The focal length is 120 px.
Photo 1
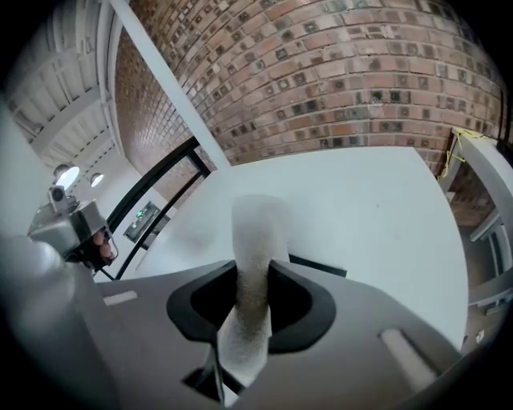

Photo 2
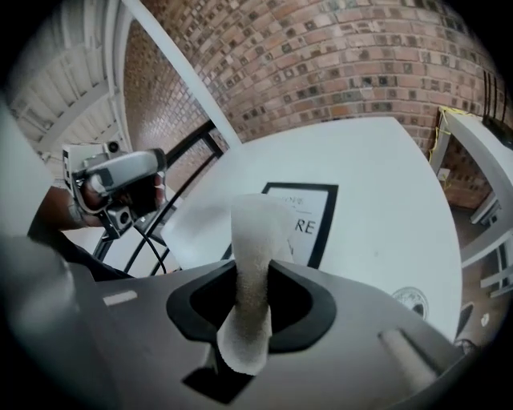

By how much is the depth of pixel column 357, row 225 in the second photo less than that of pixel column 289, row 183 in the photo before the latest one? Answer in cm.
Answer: 14.9 centimeters.
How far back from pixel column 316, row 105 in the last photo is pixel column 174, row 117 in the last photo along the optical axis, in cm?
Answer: 56.7 centimeters.
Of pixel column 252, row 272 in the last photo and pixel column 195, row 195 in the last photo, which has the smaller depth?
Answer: Pixel column 252, row 272 in the last photo.
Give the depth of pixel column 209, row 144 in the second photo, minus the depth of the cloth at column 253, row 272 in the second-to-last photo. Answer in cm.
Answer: 78.8 centimeters.
